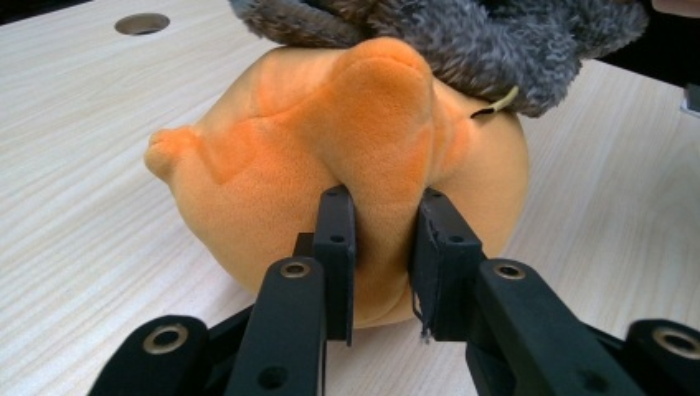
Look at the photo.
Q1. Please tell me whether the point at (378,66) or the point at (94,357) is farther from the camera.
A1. The point at (94,357).

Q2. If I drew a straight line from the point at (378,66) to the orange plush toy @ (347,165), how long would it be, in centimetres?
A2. Approximately 2.5 cm.

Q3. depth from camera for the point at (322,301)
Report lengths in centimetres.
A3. Approximately 6.2 cm.

